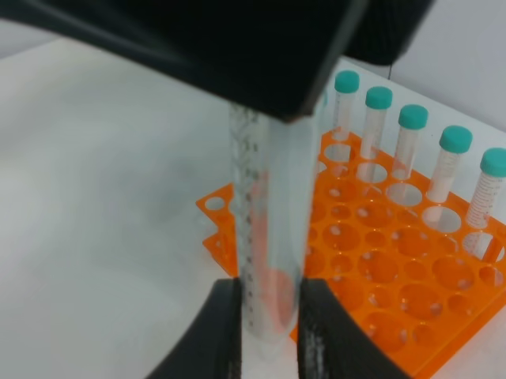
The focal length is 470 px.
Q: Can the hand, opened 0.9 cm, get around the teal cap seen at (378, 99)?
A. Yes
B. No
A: B. No
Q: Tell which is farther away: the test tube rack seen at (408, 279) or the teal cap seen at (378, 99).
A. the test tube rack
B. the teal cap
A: B. the teal cap
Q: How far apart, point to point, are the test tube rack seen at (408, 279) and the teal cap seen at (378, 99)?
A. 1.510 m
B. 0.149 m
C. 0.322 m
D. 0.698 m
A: B. 0.149 m
